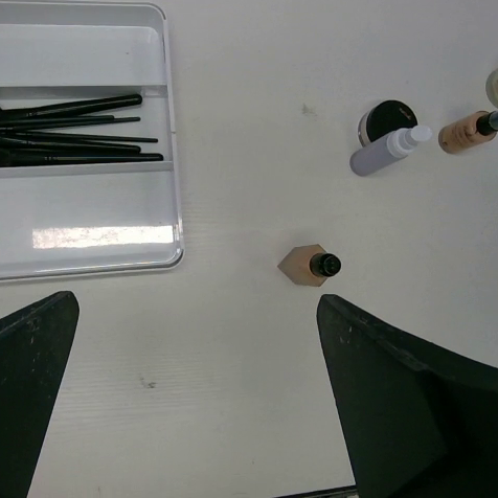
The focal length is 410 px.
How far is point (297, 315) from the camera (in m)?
0.46
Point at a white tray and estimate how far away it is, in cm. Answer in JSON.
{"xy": [40, 263], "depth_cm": 41.5}
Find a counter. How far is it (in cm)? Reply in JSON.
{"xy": [227, 415], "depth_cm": 44.6}
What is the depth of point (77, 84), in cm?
40.4
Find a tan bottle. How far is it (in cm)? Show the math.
Location: (468, 131)
Endpoints: (476, 112), (487, 141)
Size in the image = sqrt((487 - 476)^2 + (141 - 112)^2) = 31 px
Physical size: about 3.6 cm
Distance = focal length * physical size / size in the image = 410 * 3.6 / 31 = 47.6 cm
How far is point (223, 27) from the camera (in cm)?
46.4
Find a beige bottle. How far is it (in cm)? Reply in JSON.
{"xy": [310, 264], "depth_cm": 39.0}
